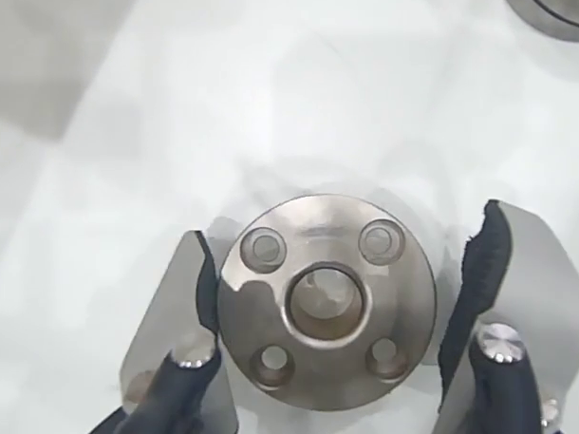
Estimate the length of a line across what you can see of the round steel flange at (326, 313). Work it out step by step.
Actual size ≈ 5.3 cm
Opposite edges: (326, 195), (326, 409)
Apparent size = 409 − 195 = 214 px
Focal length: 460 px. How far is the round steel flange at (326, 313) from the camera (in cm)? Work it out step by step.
Depth = focal length × actual size / apparent size = 460 × 5.3 / 214 = 11.4 cm
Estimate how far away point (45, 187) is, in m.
0.135
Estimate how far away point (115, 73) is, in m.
0.134
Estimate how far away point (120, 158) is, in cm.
13.5
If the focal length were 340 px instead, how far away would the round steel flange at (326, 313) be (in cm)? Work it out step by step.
Depth = focal length × actual size / apparent size = 340 × 5.3 / 214 = 8.4 cm
